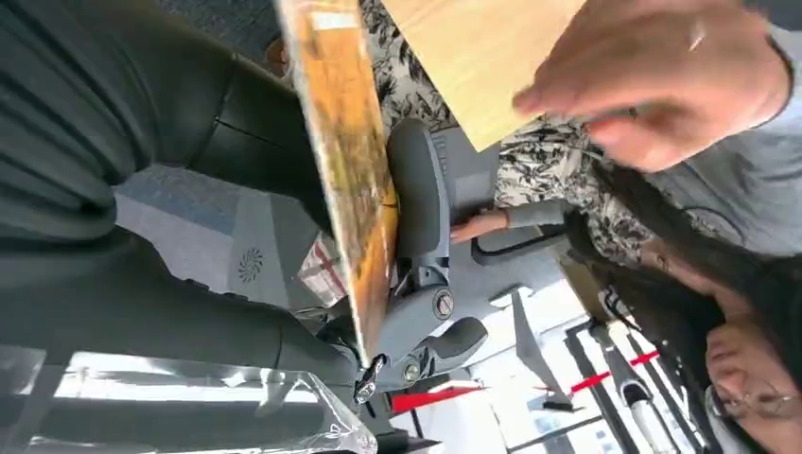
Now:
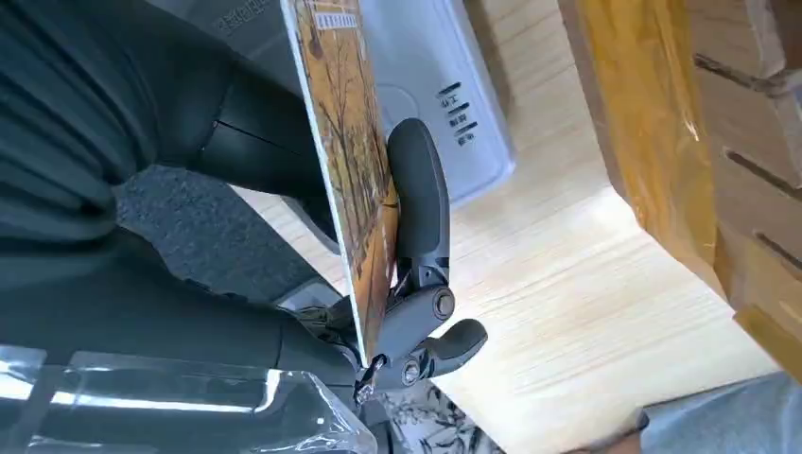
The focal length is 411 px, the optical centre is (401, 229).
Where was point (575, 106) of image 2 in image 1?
out of view
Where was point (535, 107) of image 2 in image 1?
out of view
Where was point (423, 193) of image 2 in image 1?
moved
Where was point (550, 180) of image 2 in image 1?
out of view
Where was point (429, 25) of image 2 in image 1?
out of view
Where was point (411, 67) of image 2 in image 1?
out of view
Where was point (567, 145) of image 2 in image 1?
out of view
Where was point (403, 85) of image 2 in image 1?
out of view
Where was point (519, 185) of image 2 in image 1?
out of view
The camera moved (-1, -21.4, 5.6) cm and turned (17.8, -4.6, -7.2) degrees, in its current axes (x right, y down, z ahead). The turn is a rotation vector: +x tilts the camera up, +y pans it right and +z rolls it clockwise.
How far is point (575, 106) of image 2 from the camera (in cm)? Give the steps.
Match in image 1: out of view, so can't triangulate
Depth ≈ 17.7 cm
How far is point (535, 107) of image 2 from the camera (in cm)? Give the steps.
Match in image 1: out of view, so can't triangulate
Depth ≈ 17.4 cm
